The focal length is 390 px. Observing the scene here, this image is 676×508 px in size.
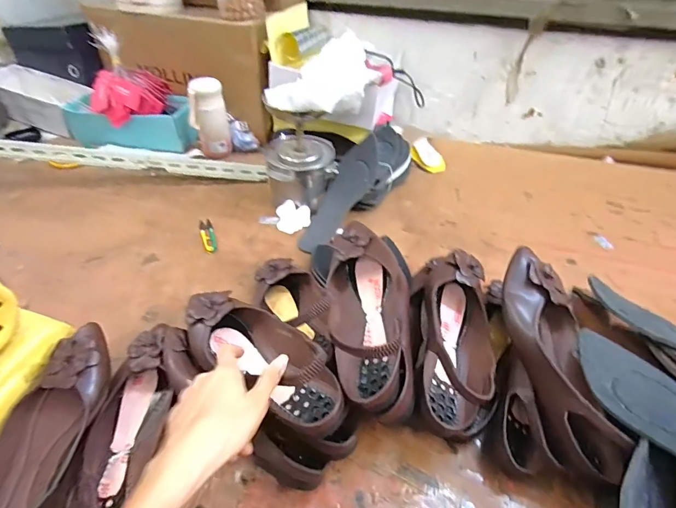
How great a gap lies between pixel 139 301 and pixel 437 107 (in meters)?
0.89

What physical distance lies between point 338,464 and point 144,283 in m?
0.44

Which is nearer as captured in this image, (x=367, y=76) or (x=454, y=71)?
(x=367, y=76)

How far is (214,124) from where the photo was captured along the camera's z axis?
0.90 m

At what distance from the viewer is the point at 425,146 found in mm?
999

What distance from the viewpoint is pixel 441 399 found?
44.6 cm

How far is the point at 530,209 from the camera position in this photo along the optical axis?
841mm

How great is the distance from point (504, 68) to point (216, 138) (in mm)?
720

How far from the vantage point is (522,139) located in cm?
105.1

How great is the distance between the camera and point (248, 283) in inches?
26.06

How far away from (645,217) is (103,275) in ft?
3.53

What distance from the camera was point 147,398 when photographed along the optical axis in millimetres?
505

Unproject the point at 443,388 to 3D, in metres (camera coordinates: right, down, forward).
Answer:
(0.125, 0.159, 0.456)

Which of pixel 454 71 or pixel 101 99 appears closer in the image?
pixel 101 99

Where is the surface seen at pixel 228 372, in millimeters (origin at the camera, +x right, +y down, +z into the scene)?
(-101, 109, 356)

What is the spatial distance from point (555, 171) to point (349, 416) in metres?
0.82

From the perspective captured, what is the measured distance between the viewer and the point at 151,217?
0.79 m

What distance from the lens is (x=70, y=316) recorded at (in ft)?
1.94

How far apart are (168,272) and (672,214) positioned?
40.84 inches

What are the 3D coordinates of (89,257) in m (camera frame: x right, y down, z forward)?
(-0.456, 0.006, 0.711)

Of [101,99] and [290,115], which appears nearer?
[290,115]

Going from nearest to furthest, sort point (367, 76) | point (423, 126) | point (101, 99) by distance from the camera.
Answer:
point (367, 76)
point (101, 99)
point (423, 126)

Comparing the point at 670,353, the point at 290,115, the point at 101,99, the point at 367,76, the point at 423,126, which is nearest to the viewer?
the point at 670,353
